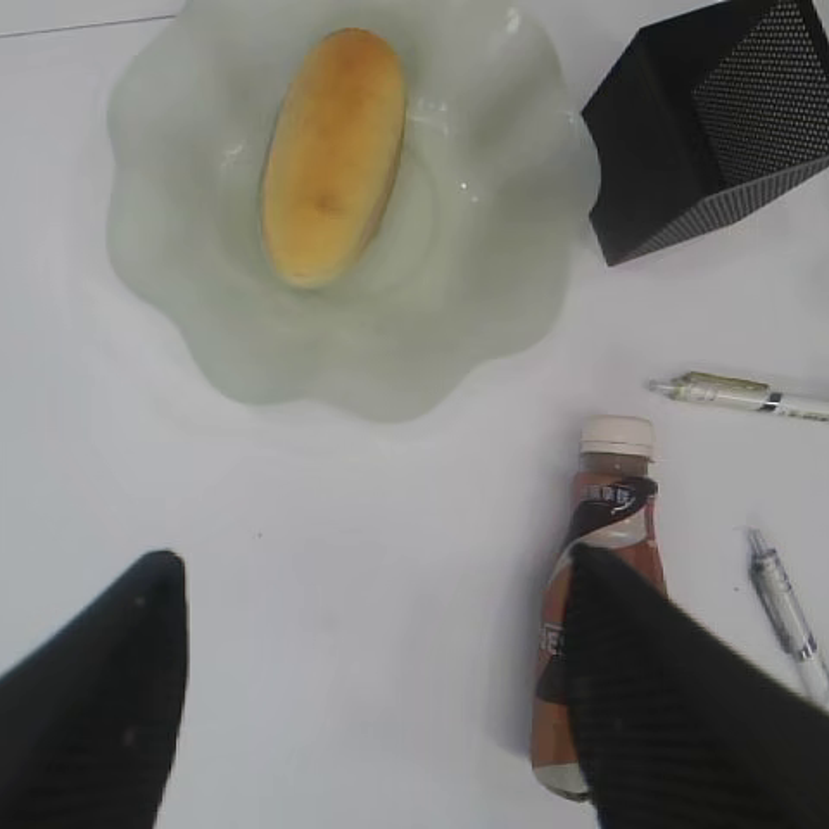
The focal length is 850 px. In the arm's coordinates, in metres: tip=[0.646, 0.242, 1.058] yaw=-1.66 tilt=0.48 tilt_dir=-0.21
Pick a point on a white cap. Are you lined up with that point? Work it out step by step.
White cap: at (613, 436)
Where the gripper would land: (326, 519)
Offset right in the image ≈ 0.128 m
Offset up in the image ≈ 0.040 m
Image right, in the arm's axes = (cos(yaw), sin(yaw)) = (cos(-1.66), sin(-1.66)) = (-0.089, -0.996)
Image up, in the arm's axes = (-sin(yaw), cos(yaw)) = (0.996, -0.089)
Move = offset right × image right + offset up × image up = 0.128 × (-0.089, -0.996) + 0.040 × (0.996, -0.089) = (0.028, -0.131) m
Goal = tip + move = (0.646, 0.242) + (0.028, -0.131) = (0.674, 0.111) m
Distance to move = √(0.028² + (-0.131)²) = 0.134 m
Lined up (within 0.02 m)? 0.134 ≥ 0.02, so no
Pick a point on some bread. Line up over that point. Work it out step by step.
Bread: at (330, 171)
Where the gripper would land: (326, 519)
Offset right in the image ≈ -0.001 m
Offset up in the image ≈ 0.148 m
Image right, in the arm's axes = (cos(yaw), sin(yaw)) = (cos(-1.66), sin(-1.66)) = (-0.089, -0.996)
Image up, in the arm's axes = (-sin(yaw), cos(yaw)) = (0.996, -0.089)
Move = offset right × image right + offset up × image up = -0.001 × (-0.089, -0.996) + 0.148 × (0.996, -0.089) = (0.147, -0.012) m
Goal = tip + move = (0.646, 0.242) + (0.147, -0.012) = (0.793, 0.230) m
Distance to move = √(0.147² + (-0.012)²) = 0.147 m
Lined up already (within 0.02 m)? 0.147 ≥ 0.02, so no
